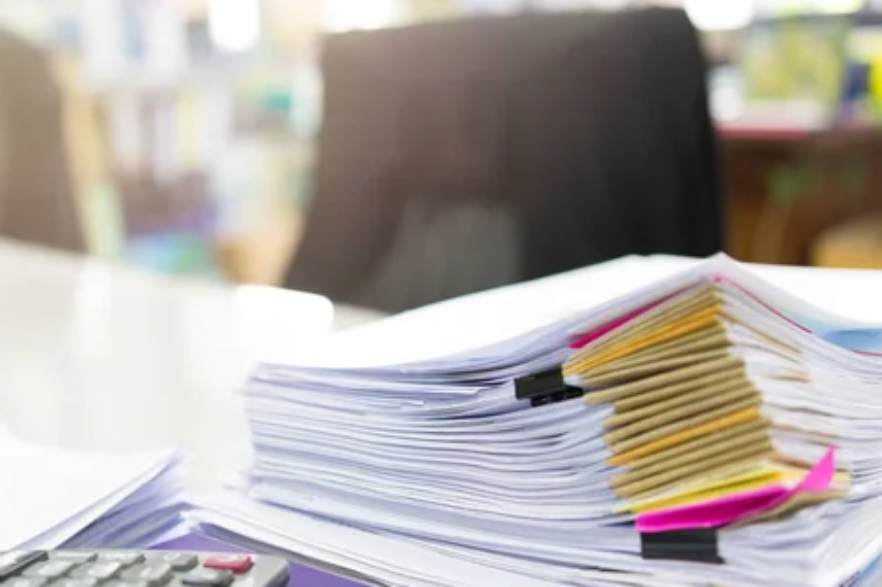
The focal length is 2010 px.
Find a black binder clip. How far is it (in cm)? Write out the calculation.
Position in the image: (682, 545)
Endpoints: (640, 545), (719, 547)
Span in the image = sqrt((719 - 640)^2 + (547 - 545)^2) = 79 px
True span ≈ 2.3 cm
Depth = focal length * true span / span in the image = 2010 * 2.3 / 79 = 58.5 cm
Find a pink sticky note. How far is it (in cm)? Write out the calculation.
Position in the image: (737, 502)
Endpoints: (636, 529), (832, 475)
Span in the image = sqrt((832 - 636)^2 + (529 - 475)^2) = 203 px
True span ≈ 5.7 cm
Depth = focal length * true span / span in the image = 2010 * 5.7 / 203 = 56.4 cm
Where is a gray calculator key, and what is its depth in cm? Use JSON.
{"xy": [4, 564], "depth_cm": 60.5}
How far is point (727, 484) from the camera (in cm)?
56.3
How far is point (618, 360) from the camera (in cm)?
60.0
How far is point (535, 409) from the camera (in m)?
0.615
